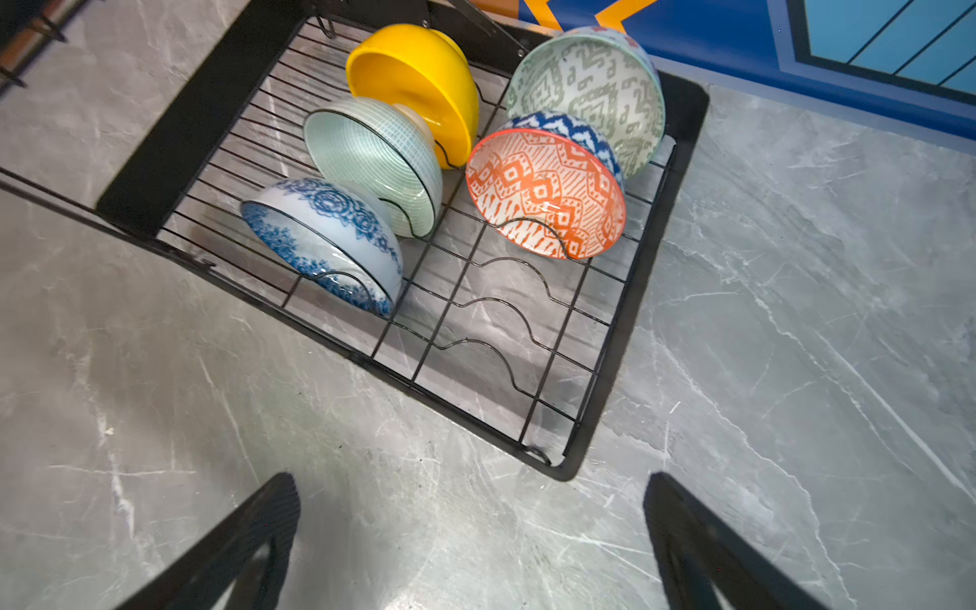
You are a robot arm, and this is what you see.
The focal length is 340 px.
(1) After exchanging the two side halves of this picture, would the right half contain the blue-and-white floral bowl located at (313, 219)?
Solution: yes
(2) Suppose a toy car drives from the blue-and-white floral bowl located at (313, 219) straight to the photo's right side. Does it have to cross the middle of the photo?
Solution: yes
